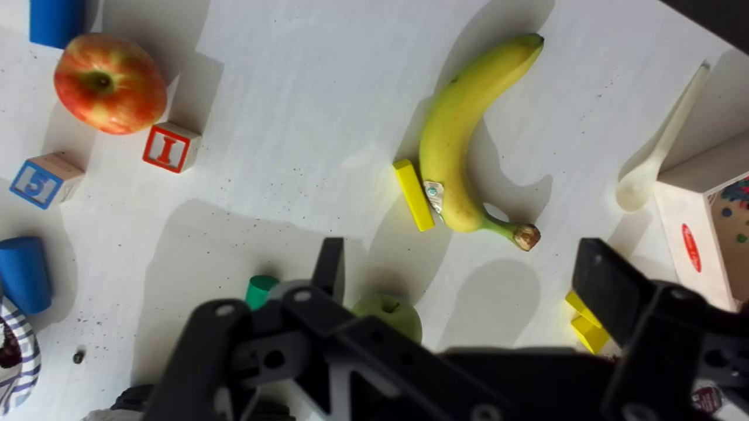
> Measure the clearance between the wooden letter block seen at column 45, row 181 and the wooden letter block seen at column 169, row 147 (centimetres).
5.5 centimetres
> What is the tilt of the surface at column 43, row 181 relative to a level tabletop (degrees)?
3 deg
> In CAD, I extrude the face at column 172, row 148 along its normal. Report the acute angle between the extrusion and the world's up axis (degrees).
1 deg
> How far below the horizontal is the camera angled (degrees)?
73 deg
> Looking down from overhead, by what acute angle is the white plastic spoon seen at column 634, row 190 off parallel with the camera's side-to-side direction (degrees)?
71 deg
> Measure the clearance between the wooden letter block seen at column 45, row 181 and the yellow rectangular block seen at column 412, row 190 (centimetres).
24.9 centimetres
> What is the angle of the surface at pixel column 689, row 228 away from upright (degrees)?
2 deg
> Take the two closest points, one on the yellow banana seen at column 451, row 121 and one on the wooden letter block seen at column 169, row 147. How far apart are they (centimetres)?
18.0 centimetres
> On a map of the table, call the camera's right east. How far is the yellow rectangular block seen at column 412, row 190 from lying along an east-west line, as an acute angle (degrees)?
67 deg
